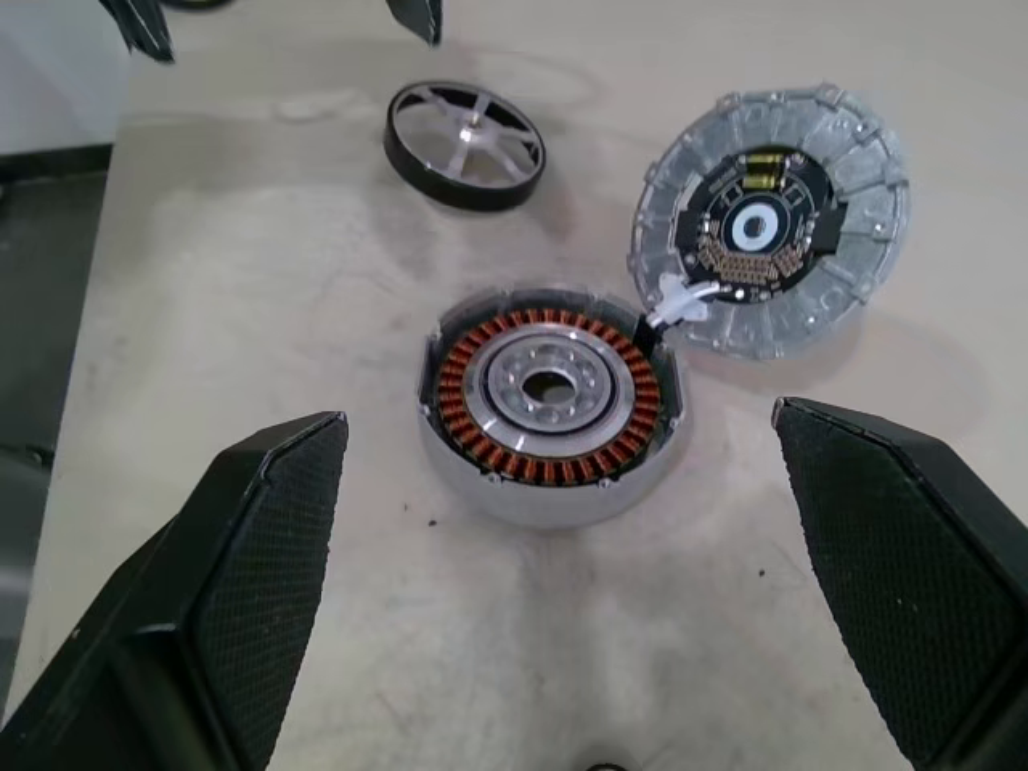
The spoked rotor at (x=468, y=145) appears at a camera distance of 12 in.
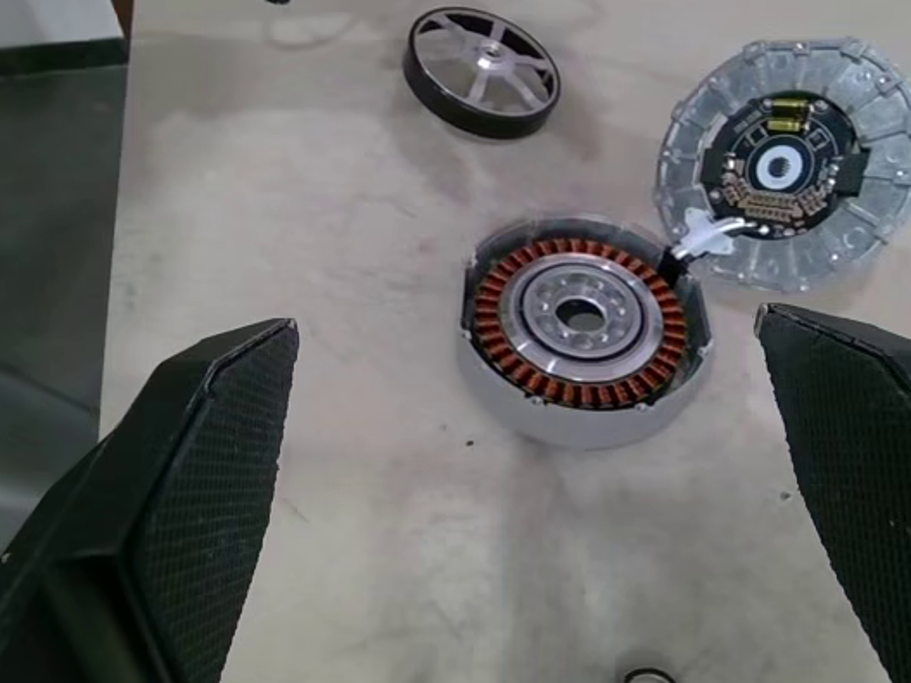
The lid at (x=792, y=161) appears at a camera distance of 9 in.
